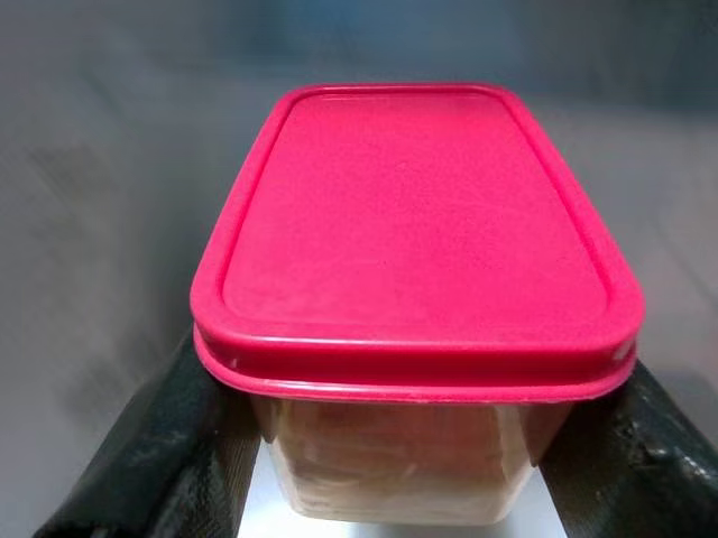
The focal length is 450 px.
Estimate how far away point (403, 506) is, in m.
0.088
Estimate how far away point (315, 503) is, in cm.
9.1
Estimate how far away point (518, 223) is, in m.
0.072
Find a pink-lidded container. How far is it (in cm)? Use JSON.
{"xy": [415, 288], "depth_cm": 6.2}
